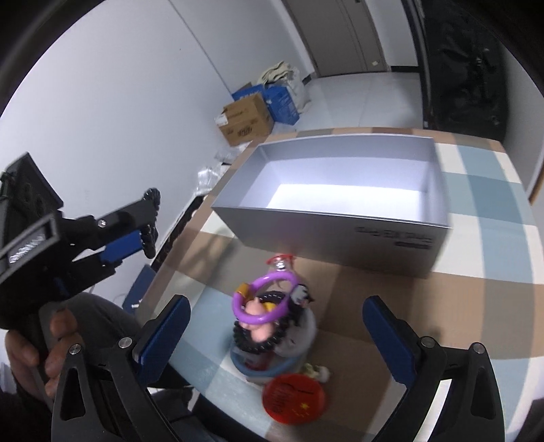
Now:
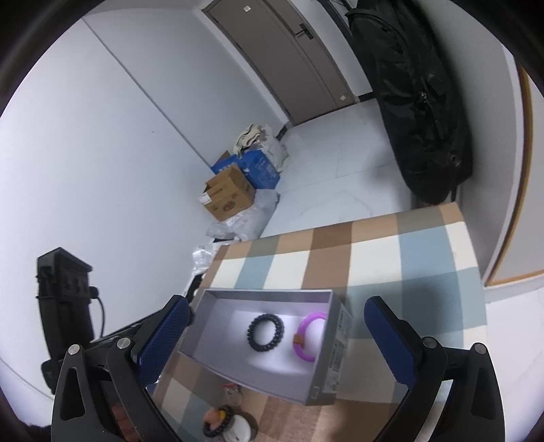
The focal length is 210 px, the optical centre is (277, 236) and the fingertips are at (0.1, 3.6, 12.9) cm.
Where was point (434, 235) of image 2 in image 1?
[485, 154]
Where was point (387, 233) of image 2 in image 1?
[446, 141]
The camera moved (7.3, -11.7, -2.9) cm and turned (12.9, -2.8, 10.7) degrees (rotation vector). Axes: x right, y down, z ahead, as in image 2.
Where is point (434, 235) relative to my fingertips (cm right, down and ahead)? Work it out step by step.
Same point in image 1: (485, 154)
Lens distortion: too large to triangulate
Estimated depth ≈ 18.9 cm
Right of the camera ≈ 17.8 cm
Down from the camera ≈ -0.1 cm
From the fingertips = (right, down, depth) - fingertips = (17.8, -0.1, 18.9) - (0.1, 3.6, 12.9) = (17.7, -3.7, 6.0) cm
Would the fingertips close on that exact spot? no
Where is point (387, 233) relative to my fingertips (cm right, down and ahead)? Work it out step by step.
Same point in image 1: (446, 141)
Lens distortion: too large to triangulate
Estimated depth ≈ 23.3 cm
Right of the camera ≈ 13.5 cm
Down from the camera ≈ -0.3 cm
From the fingertips = (right, down, depth) - fingertips = (13.5, -0.3, 23.3) - (0.1, 3.6, 12.9) = (13.4, -3.9, 10.4) cm
Would the fingertips close on that exact spot? no
